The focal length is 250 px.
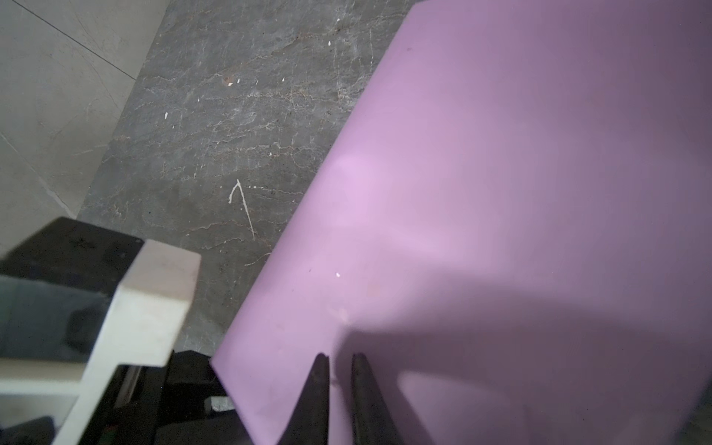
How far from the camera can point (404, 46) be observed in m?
0.11

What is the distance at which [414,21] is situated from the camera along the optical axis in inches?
4.35

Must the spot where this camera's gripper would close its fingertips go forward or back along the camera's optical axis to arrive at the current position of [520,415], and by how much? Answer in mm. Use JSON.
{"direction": "back", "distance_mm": 23}

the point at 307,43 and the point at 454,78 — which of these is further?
the point at 307,43

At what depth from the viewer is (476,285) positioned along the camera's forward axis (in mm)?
79

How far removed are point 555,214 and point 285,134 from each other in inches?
8.81

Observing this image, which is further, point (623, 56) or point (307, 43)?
point (307, 43)

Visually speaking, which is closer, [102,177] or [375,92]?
[375,92]

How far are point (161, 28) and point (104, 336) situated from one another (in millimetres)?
556

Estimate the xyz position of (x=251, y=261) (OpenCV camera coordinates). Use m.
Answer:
(-0.084, 0.034, 0.233)

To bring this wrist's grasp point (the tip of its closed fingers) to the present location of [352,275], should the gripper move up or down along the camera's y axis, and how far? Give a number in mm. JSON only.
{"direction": "up", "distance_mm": 31}

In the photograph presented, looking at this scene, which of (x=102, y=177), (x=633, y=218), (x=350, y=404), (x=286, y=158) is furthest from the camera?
(x=102, y=177)

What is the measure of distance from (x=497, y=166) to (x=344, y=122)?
0.523 ft

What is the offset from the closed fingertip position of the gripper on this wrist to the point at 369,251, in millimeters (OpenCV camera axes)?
(12, -40, 1)

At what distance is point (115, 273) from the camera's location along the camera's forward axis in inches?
2.88

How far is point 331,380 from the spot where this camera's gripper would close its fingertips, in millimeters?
7

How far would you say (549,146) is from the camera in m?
0.08

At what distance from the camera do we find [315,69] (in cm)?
24.7

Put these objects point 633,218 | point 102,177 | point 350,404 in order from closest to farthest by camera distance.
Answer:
point 633,218 < point 350,404 < point 102,177

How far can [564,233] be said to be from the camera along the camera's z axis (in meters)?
0.07

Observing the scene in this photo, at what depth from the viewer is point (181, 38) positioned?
39.1cm

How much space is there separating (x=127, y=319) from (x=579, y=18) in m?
0.17

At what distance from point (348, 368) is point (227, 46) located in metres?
0.39

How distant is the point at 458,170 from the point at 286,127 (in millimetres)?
200

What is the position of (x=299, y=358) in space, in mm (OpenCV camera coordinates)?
(-17, 53, 104)

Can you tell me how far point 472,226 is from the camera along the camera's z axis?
3.22 inches

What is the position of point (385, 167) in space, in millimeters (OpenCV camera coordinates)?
(17, -20, 99)
